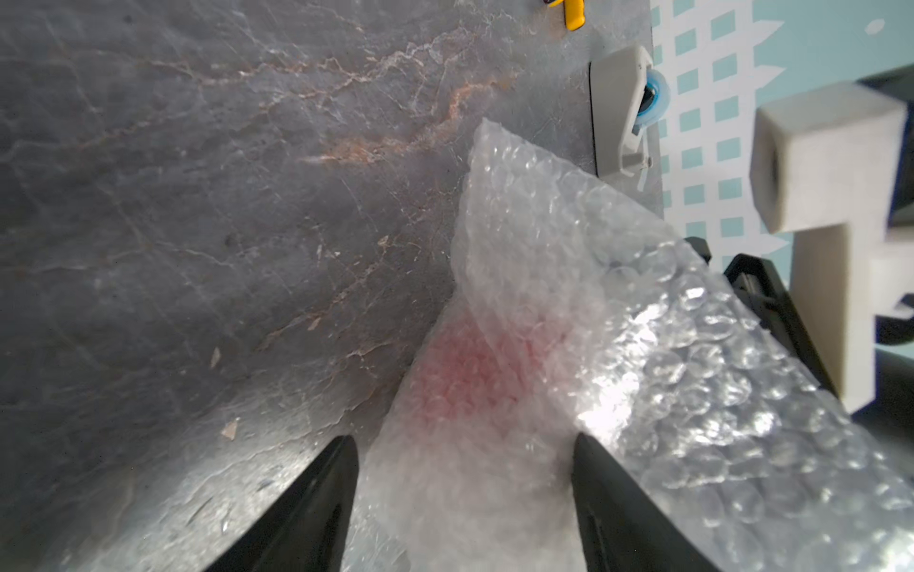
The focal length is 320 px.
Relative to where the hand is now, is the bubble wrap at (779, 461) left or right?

right

